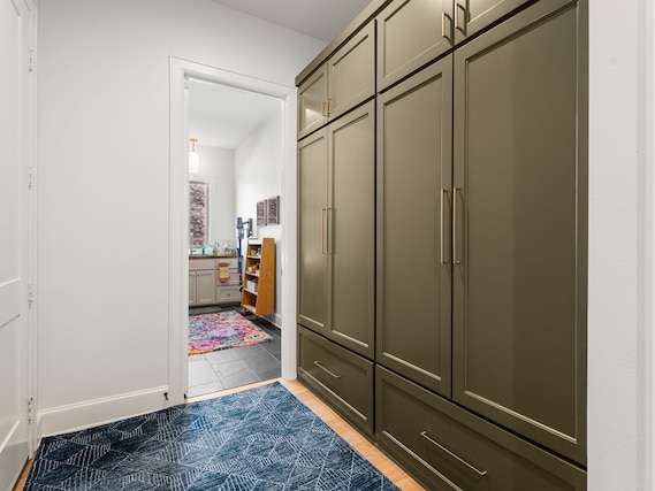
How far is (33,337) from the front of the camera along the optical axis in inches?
78.7

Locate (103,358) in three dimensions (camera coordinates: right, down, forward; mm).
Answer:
(-1441, 725, 2263)

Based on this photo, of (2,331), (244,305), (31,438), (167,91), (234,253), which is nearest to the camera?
(2,331)

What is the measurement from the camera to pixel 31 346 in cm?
196

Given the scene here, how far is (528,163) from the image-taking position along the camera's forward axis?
123 cm

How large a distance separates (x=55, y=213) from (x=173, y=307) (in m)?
0.91

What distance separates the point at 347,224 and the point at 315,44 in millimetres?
1834

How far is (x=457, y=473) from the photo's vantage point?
4.91 feet

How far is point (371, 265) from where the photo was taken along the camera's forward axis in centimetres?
201

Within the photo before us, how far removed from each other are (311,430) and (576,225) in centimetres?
182

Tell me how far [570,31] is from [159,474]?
2.51m

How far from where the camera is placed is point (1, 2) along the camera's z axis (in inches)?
60.5

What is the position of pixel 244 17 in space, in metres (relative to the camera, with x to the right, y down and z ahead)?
(-0.64, -1.76, 2.71)

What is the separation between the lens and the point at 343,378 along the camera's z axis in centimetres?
227

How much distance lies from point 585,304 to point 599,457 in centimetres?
42

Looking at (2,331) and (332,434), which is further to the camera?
(332,434)

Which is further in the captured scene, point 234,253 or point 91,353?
point 234,253

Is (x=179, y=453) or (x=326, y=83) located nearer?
(x=179, y=453)

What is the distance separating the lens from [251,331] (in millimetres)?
4418

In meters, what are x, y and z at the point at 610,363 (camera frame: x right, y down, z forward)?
(0.70, 0.29, 0.85)

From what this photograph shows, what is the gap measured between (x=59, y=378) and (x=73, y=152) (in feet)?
4.56

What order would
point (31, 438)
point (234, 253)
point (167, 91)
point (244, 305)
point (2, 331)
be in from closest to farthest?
point (2, 331) < point (31, 438) < point (167, 91) < point (244, 305) < point (234, 253)

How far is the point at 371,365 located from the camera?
79.0 inches
